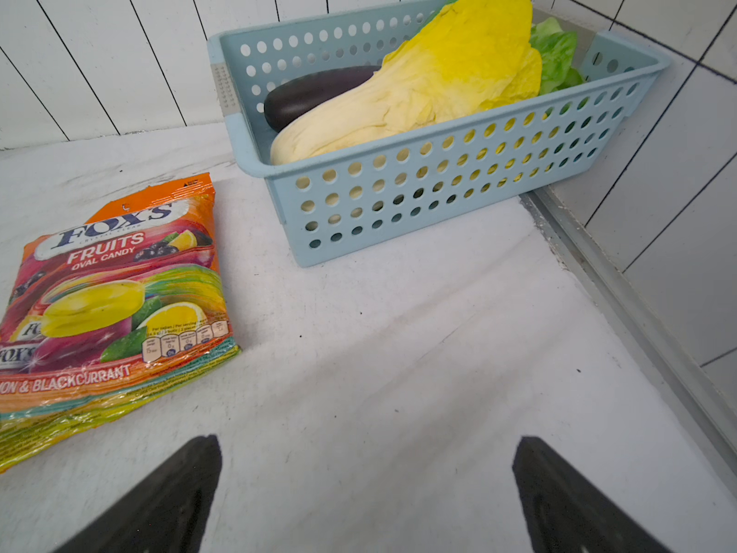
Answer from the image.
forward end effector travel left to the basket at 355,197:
13 centimetres
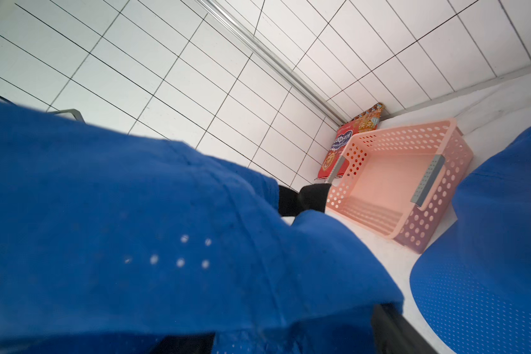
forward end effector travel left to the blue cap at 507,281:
10 centimetres
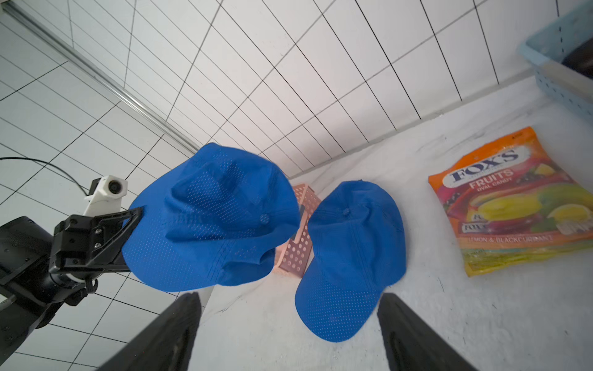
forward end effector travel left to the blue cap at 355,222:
22 centimetres
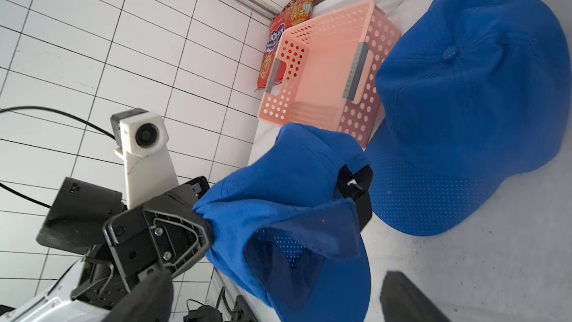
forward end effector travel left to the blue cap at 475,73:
18 centimetres
